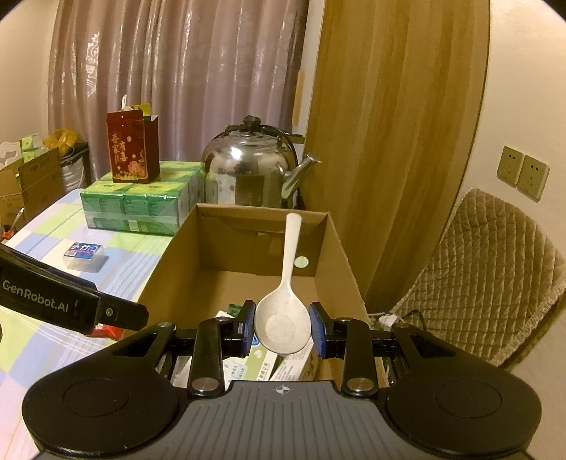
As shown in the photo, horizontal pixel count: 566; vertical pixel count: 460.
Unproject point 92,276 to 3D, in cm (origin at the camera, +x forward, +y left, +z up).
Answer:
(39.2, 34.2, -6.2)

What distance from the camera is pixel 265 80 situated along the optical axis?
1205 mm

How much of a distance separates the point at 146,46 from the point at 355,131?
4.386 feet

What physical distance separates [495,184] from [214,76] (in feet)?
4.58

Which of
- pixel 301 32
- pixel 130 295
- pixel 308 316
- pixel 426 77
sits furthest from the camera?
pixel 301 32

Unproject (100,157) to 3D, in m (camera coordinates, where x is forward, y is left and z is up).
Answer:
(1.378, 1.169, 0.558)

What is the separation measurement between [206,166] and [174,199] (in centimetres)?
10.9

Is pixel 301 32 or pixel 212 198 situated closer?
pixel 212 198

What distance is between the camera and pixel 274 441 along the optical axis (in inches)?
1.54

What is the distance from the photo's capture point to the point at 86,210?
487 mm

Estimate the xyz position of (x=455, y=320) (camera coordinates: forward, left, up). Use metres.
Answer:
(0.521, -0.437, -0.194)

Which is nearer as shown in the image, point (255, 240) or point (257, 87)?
point (255, 240)

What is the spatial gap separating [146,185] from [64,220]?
0.28 metres

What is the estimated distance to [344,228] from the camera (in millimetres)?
741

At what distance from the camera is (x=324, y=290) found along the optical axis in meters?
0.38

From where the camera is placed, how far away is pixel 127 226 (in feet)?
1.68

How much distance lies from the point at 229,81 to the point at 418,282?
1322 mm

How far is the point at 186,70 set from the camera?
1172 mm

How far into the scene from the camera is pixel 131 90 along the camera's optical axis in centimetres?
115.7

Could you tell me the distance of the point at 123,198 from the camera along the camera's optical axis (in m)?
0.48

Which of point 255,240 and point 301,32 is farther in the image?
point 301,32

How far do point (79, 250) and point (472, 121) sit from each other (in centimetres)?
101.0

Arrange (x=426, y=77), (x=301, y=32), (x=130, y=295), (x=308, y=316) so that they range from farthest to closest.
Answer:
(x=301, y=32) > (x=426, y=77) > (x=130, y=295) > (x=308, y=316)
